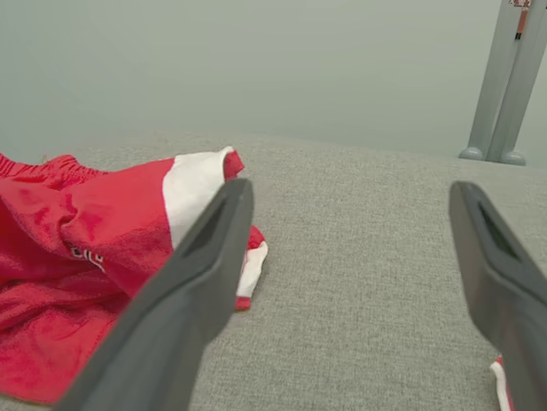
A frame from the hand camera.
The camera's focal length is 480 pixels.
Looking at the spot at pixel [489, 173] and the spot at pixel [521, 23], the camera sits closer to the spot at pixel [489, 173].
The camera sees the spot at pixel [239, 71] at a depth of 72.9 cm.
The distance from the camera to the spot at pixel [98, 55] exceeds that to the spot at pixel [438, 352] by 52.2 cm.
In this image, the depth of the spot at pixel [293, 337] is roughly 24.9 cm.
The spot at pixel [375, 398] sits 22.0 cm from the camera.
